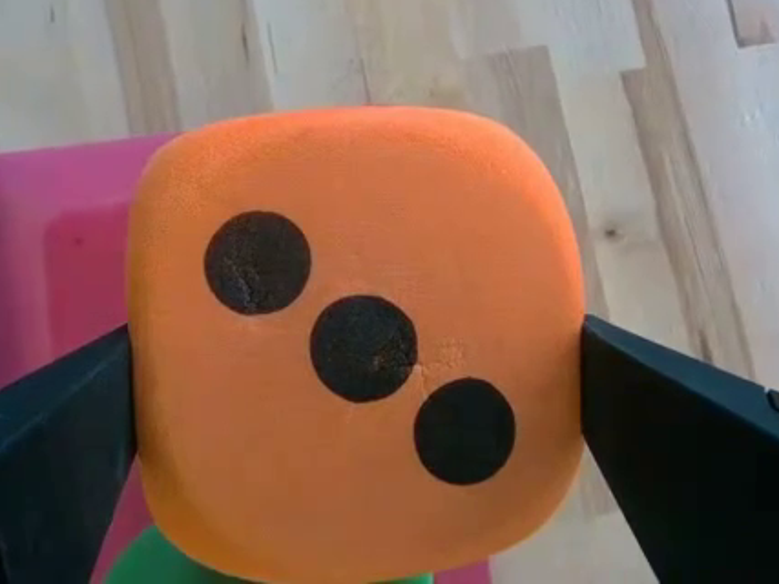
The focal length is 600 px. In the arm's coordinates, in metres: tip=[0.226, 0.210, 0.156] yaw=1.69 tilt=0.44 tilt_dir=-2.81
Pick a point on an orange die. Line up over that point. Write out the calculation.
Orange die: pixel (354, 338)
Going straight down, the gripper lands at: (372, 351)
Error right in the picture: about -0.003 m
Error up in the picture: about 0.004 m
Picture right, in the arm's axes = (cos(yaw), sin(yaw)) = (cos(1.69), sin(1.69)) = (-0.119, 0.993)
Picture up, in the arm's axes = (-sin(yaw), cos(yaw)) = (-0.993, -0.119)
Move = error right * picture right + error up * picture up = -0.003 * (-0.119, 0.993) + 0.004 * (-0.993, -0.119) = (-0.004, -0.003) m
Goal = tip + move = (0.226, 0.210) + (-0.004, -0.003) = (0.222, 0.207) m
Distance to move = sqrt((-0.004)^2 + (-0.003)^2) = 0.005 m
Lined up already (within 0.02 m)? 0.005 < 0.02, so yes
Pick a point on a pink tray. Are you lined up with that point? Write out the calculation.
Pink tray: pixel (33, 265)
Going straight down, the gripper lands at: (372, 351)
Error right in the picture: about -0.154 m
Error up in the picture: about 0.023 m
Picture right, in the arm's axes = (cos(yaw), sin(yaw)) = (cos(1.69), sin(1.69)) = (-0.119, 0.993)
Picture up, in the arm's axes = (-sin(yaw), cos(yaw)) = (-0.993, -0.119)
Move = error right * picture right + error up * picture up = -0.154 * (-0.119, 0.993) + 0.023 * (-0.993, -0.119) = (-0.005, -0.156) m
Goal = tip + move = (0.226, 0.210) + (-0.005, -0.156) = (0.221, 0.054) m
Distance to move = sqrt((-0.005)^2 + (-0.156)^2) = 0.156 m
Lined up (within 0.02 m)? 0.156 >= 0.02, so no
